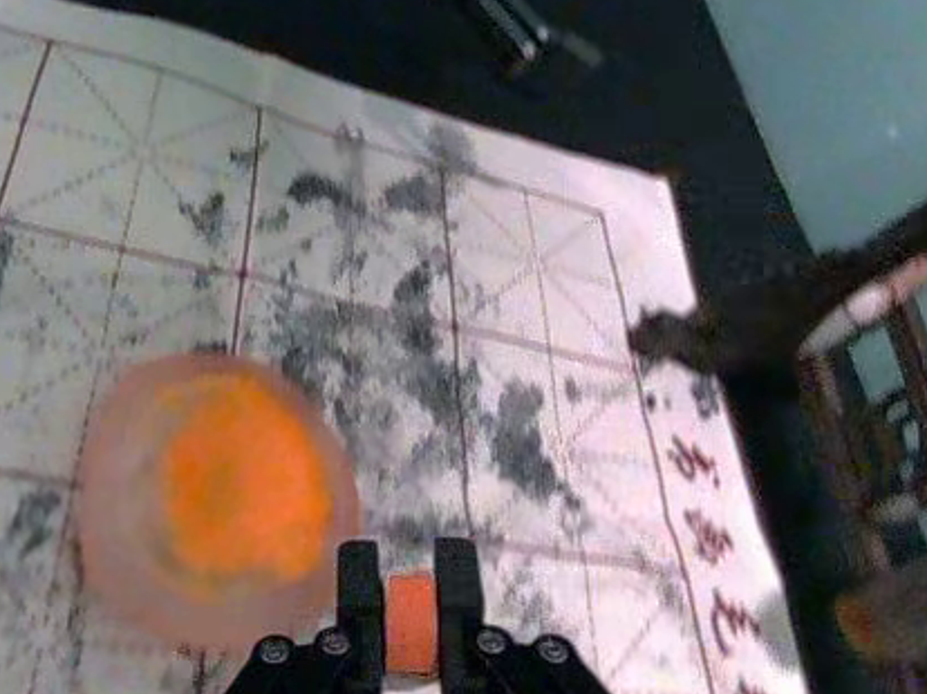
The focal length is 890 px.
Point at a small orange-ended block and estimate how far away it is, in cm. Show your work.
Location: (410, 610)
Edge pixels: (410, 574), (410, 674)
Size in pixels = 674 − 574 = 100 px
Actual size ≈ 1.7 cm
Depth = focal length × actual size ÷ size in pixels = 890 × 1.7 ÷ 100 = 15.1 cm
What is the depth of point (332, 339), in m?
0.367
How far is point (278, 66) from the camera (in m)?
0.448
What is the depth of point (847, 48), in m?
0.554
